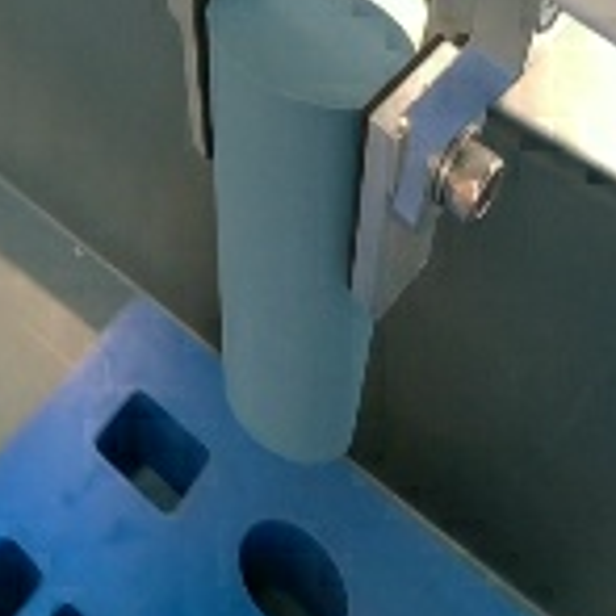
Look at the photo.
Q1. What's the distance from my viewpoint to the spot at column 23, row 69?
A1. That's 14.0 in.

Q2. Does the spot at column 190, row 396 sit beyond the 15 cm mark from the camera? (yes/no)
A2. Yes.

